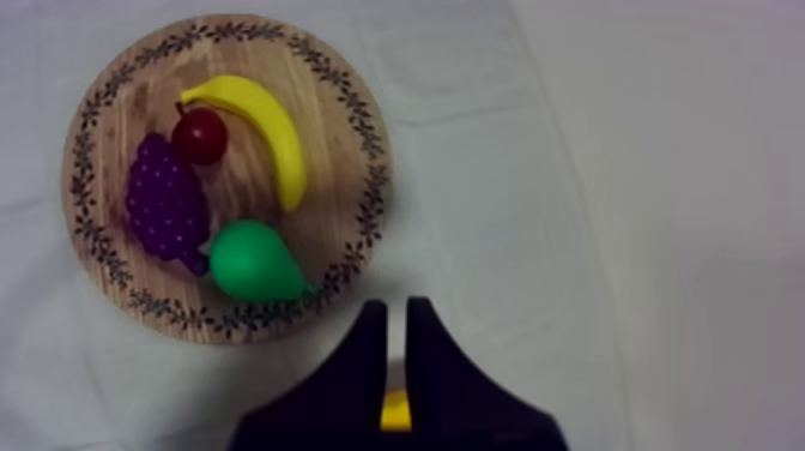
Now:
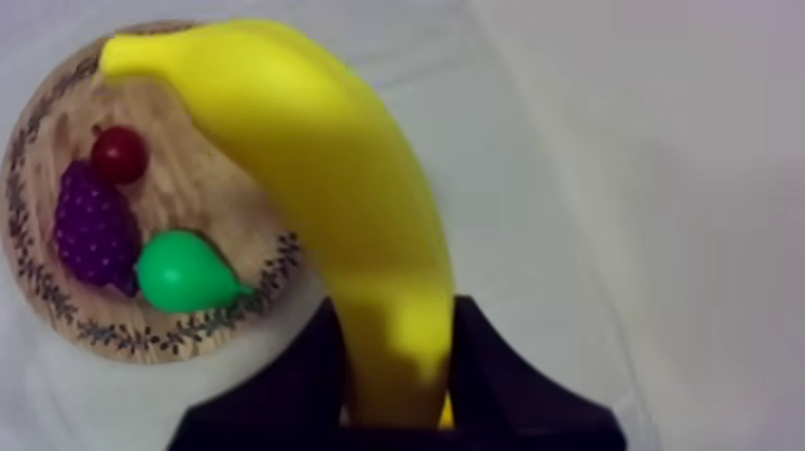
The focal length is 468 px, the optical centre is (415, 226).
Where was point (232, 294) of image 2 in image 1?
[298, 291]
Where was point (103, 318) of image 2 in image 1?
[158, 291]
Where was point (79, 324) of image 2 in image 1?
[132, 292]
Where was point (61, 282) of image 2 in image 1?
[120, 248]
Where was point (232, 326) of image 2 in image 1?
[289, 321]
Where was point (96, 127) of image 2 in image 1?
[178, 105]
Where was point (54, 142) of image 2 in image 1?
[130, 110]
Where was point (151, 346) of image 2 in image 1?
[205, 326]
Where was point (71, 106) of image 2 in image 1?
[152, 78]
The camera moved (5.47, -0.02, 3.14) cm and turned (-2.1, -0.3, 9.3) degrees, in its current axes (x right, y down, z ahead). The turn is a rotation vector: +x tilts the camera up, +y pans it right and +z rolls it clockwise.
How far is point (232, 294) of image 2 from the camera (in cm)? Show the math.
Match in image 1: (298, 291)
Lens distortion: too large to triangulate
Depth ≈ 33.8 cm
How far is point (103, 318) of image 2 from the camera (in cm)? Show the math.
Match in image 1: (158, 291)
Lens distortion: too large to triangulate
Depth ≈ 31.4 cm
